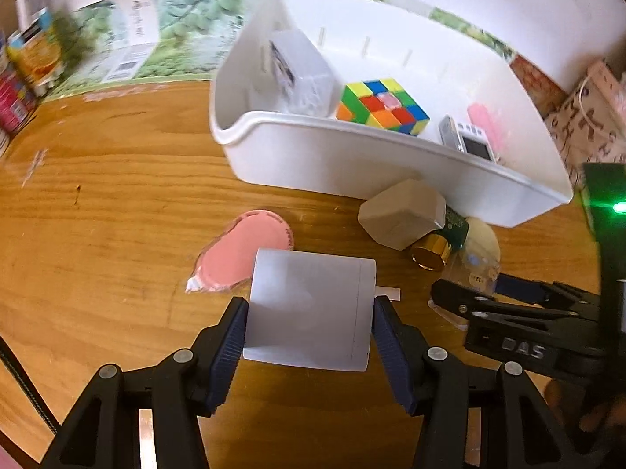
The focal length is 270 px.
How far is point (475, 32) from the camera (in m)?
0.239
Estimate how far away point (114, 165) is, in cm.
19.9
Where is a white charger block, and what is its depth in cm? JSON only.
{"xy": [309, 310], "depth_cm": 11.0}
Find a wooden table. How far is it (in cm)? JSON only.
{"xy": [100, 203], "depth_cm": 18.5}
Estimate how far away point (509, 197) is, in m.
0.173
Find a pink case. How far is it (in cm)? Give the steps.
Pixel: (241, 253)
Edge pixels: (185, 289), (283, 219)
Apparent span = √((283 − 185)² + (289 − 219)²) = 120 px
Physical span ≈ 8.2 cm
Distance = focal length × physical span ÷ apparent span = 270 × 8.2 ÷ 120 = 18.4 cm
